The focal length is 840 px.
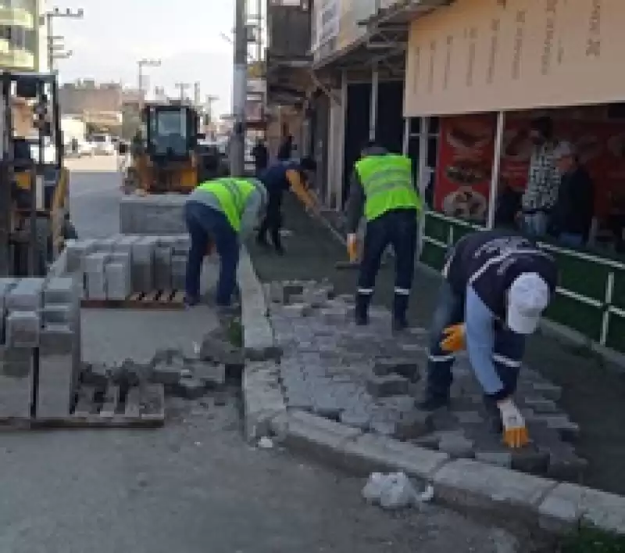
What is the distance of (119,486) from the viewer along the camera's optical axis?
4.46 m

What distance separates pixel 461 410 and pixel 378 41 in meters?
8.98

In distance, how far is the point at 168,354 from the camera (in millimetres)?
6641

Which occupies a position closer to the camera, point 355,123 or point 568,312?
point 568,312

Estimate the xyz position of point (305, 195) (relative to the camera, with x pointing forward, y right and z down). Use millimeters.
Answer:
(11141, -88, -1076)

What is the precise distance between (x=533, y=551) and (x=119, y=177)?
31.1m

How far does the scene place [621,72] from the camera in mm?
5941

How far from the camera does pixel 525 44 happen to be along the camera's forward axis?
7.73 m

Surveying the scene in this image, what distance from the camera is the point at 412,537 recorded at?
3.99 m

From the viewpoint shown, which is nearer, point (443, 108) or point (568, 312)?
point (568, 312)

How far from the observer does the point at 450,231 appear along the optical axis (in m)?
10.3

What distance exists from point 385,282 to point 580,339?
3255 mm

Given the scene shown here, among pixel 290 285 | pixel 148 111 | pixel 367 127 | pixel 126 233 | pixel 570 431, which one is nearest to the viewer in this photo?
pixel 570 431

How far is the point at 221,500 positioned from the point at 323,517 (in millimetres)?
548

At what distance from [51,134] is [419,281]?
4.92 m

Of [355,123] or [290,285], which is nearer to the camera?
[290,285]

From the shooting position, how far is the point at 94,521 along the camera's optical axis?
4.05 metres

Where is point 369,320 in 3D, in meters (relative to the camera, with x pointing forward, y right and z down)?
(7.73, 0.52, 0.40)

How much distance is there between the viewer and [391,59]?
1512 centimetres

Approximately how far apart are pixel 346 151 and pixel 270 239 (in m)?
5.31

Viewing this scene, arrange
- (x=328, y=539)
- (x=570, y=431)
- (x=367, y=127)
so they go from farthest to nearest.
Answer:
1. (x=367, y=127)
2. (x=570, y=431)
3. (x=328, y=539)

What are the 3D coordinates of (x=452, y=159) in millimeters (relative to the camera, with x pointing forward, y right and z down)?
(11312, 1885, -1575)

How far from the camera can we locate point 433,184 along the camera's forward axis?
1217cm
